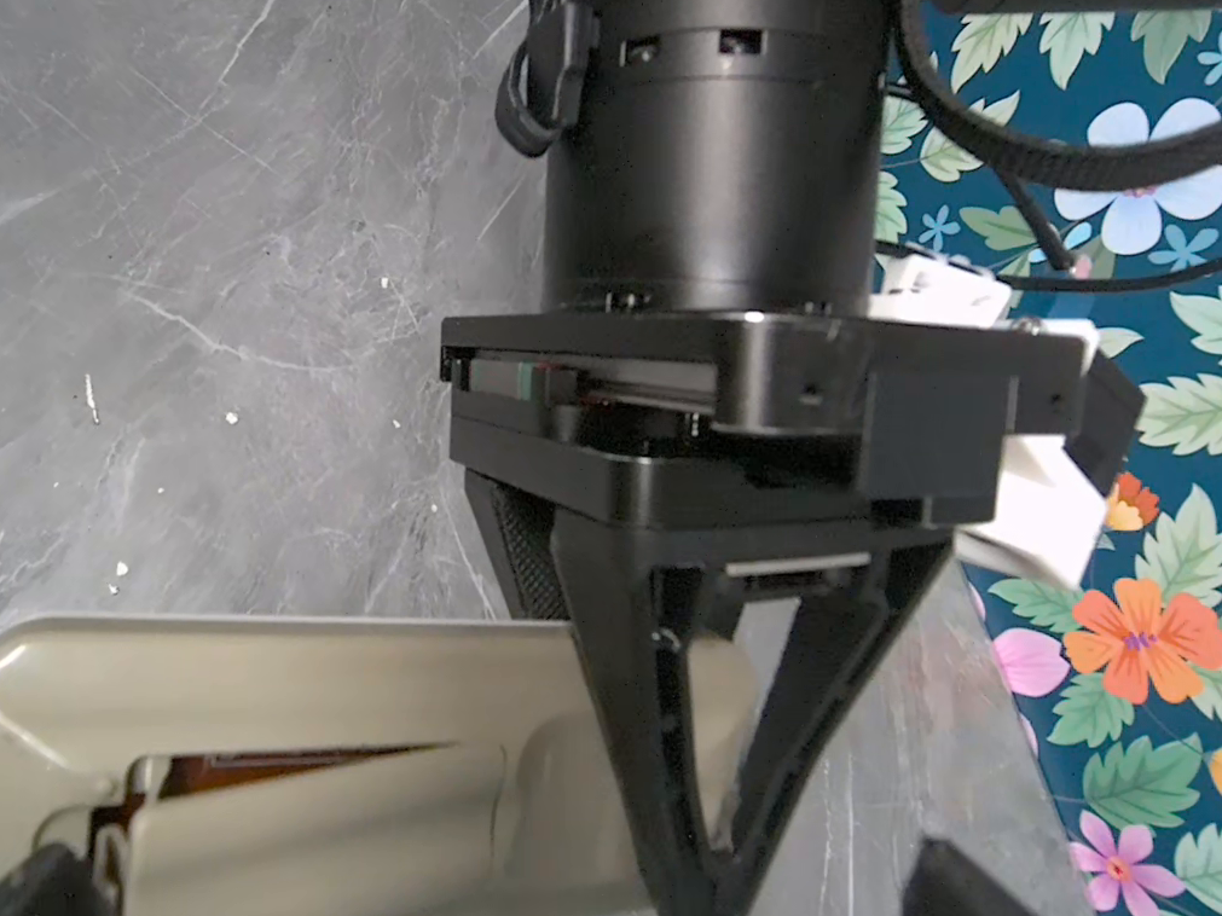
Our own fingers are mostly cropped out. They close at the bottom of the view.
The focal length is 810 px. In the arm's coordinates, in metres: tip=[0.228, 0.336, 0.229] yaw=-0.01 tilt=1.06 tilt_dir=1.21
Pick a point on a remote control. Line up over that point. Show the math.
Remote control: pixel (287, 676)
Spot straight below the gripper: (368, 883)
Offset right in the picture ≈ -0.017 m
Offset up in the picture ≈ 0.025 m
Picture right, in the arm's axes = (cos(yaw), sin(yaw)) = (cos(-0.01), sin(-0.01)) = (1.000, -0.010)
Picture up, in the arm's axes = (-sin(yaw), cos(yaw)) = (0.010, 1.000)
Move = offset right × picture right + offset up × picture up = -0.017 × (1.000, -0.010) + 0.025 × (0.010, 1.000) = (-0.017, 0.025) m
Goal = tip + move = (0.228, 0.336) + (-0.017, 0.025) = (0.211, 0.361) m
Length of the move = √((-0.017)² + 0.025²) = 0.030 m
Lined up before moving (within 0.02 m)? 0.030 ≥ 0.02, so no
